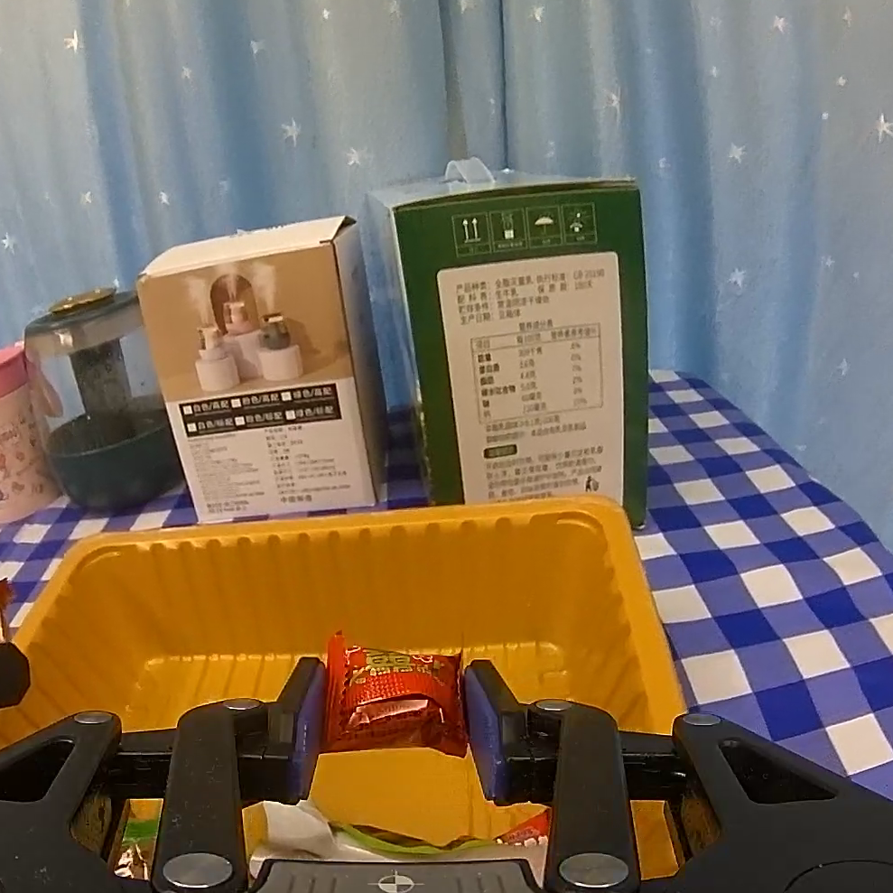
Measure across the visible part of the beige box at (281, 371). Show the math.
True size ≈ 14.7 cm
Edges: (161, 390), (376, 357)
Size in the image = sqrt((376 - 161)^2 + (390 - 357)^2) = 218 px
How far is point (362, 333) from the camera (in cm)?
43.5
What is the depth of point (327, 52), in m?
0.480
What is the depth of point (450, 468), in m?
0.365
